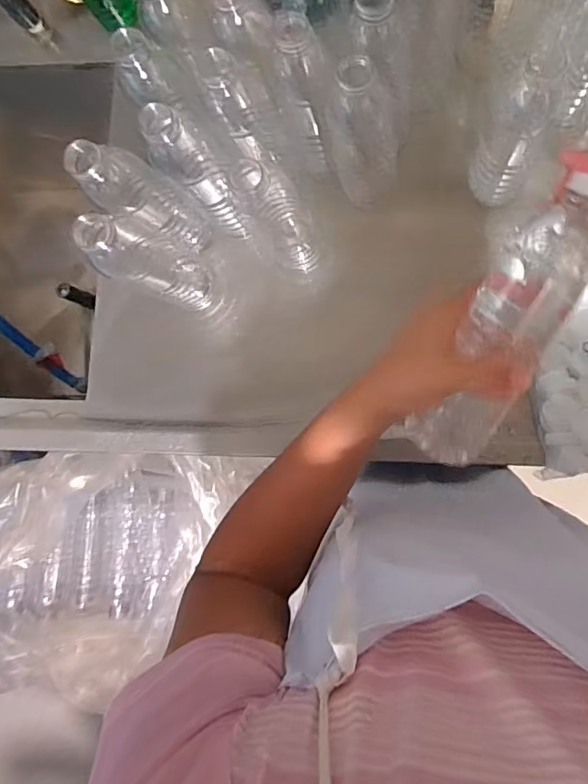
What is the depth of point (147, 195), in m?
0.467
